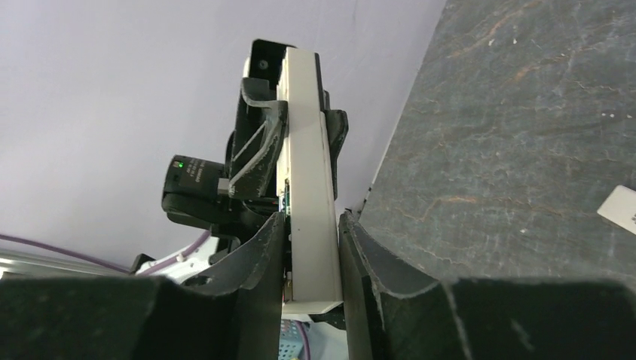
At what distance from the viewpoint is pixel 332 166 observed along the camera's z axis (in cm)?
18.5

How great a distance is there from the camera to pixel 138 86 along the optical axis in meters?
0.62

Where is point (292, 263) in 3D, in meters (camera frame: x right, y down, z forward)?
(-0.010, 0.034, 0.132)

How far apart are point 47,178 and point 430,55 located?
0.79 meters

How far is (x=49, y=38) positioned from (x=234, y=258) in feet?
2.36

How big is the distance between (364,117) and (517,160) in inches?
15.57

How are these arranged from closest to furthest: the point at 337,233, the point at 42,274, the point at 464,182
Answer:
1. the point at 337,233
2. the point at 464,182
3. the point at 42,274

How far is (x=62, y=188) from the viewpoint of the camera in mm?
650

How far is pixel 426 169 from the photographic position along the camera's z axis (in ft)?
1.76

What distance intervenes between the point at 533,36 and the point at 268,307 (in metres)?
0.47

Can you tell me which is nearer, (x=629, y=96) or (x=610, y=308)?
(x=610, y=308)

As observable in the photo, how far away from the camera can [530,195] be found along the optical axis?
34.7 centimetres

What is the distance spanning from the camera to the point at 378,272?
0.08 m

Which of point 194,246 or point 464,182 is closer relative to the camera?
point 194,246

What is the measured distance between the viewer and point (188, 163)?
0.30m

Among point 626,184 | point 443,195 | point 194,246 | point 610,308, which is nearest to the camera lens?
point 610,308

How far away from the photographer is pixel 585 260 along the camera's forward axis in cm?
28.1

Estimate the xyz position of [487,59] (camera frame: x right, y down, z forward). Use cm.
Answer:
(24.6, -17.6, 47.1)

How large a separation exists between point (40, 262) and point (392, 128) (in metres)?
0.81

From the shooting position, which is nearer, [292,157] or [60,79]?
[292,157]

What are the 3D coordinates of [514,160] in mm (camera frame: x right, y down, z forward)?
(229, -22, 378)

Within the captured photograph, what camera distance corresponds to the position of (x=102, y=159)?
0.65 meters

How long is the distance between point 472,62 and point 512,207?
0.834 ft
